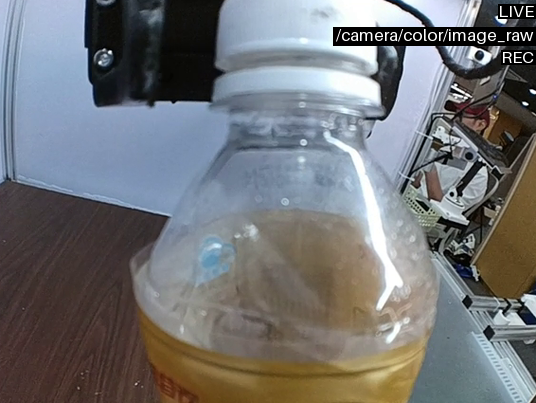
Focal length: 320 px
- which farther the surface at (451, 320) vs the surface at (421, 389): the surface at (451, 320)
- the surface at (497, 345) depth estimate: 55.4cm
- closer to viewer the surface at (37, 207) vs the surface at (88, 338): the surface at (88, 338)
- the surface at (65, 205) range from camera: 62.3cm
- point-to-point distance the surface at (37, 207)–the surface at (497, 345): 110.0cm
